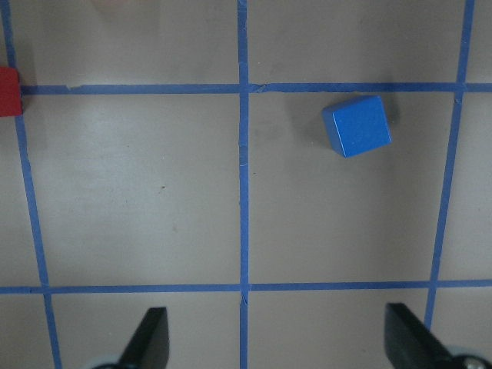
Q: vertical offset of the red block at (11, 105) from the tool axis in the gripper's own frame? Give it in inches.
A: Move the gripper 4.6in up.
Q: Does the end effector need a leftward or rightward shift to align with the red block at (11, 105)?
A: Looks like left.
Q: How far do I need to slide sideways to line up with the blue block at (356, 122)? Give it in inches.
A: Something like 3.7in right.
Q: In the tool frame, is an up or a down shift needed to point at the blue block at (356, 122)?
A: It's up in the gripper's frame.
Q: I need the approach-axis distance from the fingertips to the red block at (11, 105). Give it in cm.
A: Approximately 22.5cm.
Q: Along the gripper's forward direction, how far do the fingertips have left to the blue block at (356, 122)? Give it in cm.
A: Approximately 20.1cm.
